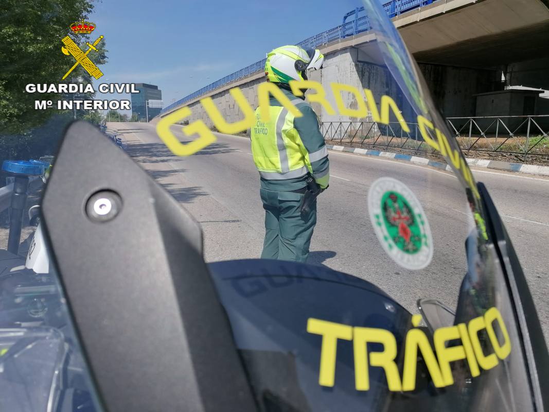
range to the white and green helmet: 3.91 m
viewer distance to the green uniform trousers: 4.27 m
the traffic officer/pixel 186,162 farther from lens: the traffic officer
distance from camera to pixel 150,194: 3.09 m
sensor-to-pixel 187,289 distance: 3.04 m
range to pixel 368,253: 4.13 m
